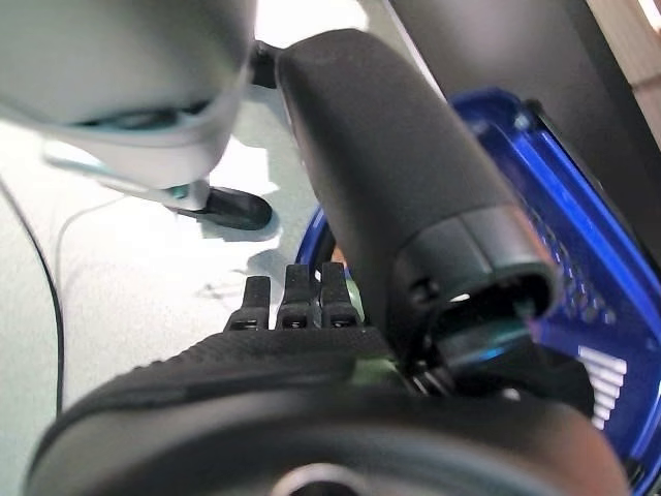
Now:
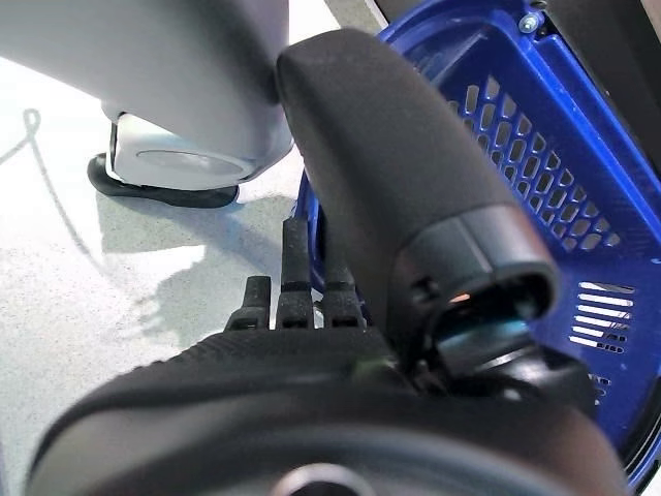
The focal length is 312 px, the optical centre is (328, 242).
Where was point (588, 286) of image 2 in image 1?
[582, 353]
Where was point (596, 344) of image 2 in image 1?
hidden
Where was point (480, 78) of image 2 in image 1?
hidden
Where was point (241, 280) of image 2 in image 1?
hidden
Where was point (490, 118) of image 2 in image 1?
hidden
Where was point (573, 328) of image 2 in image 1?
hidden
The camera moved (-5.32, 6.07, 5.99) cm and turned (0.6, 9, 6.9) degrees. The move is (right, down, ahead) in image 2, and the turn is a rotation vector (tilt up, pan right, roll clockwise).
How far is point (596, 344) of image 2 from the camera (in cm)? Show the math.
In image 1: hidden, so can't triangulate
Depth by eye ~ 39.3 cm
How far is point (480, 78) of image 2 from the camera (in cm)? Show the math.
In image 1: hidden, so can't triangulate
Depth by eye ~ 32.4 cm
